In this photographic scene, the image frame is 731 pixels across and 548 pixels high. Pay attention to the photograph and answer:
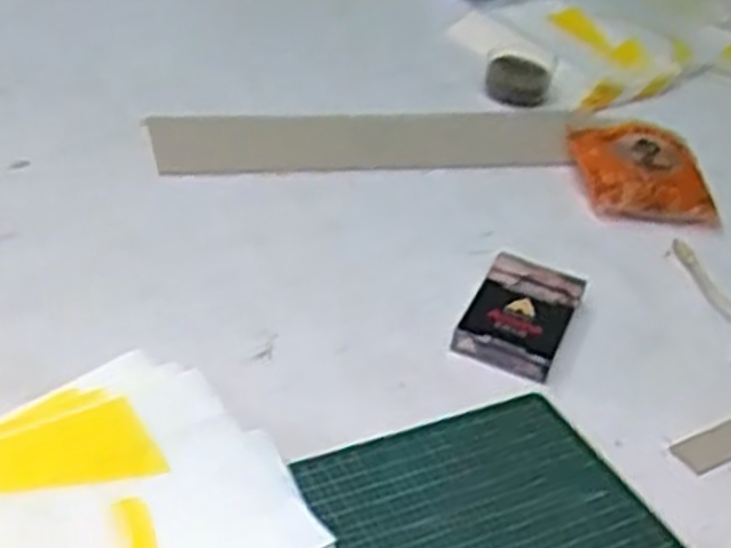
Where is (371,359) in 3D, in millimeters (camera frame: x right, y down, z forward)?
(3, 53, 625)

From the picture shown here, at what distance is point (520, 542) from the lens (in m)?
0.52

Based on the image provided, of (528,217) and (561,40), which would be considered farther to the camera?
(561,40)

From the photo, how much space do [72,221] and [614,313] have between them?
0.38 meters

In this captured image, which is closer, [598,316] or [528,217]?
[598,316]

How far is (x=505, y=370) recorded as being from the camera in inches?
24.48

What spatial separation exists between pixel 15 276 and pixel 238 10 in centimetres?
47.7

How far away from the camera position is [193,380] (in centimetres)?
48.5

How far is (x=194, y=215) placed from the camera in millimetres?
740

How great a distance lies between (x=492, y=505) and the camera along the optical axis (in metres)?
0.54

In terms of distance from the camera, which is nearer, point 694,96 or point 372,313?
point 372,313

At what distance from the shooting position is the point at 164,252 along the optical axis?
0.70 m

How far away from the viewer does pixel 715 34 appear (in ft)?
3.69

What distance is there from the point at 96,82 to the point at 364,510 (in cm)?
54.5

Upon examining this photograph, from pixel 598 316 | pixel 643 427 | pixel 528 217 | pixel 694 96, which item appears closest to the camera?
pixel 643 427

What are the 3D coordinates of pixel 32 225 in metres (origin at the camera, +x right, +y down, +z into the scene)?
(-0.230, -0.034, 0.694)

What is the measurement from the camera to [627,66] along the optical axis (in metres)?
1.00

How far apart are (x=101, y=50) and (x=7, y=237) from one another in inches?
12.89

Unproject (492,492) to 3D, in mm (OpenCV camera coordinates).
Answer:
(67, 116, 544)

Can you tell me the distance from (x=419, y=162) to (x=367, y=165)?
0.04 m

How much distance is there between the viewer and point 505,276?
67.8 cm

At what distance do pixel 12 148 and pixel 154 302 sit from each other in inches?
8.74

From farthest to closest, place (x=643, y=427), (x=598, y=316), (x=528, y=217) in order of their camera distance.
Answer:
(x=528, y=217)
(x=598, y=316)
(x=643, y=427)
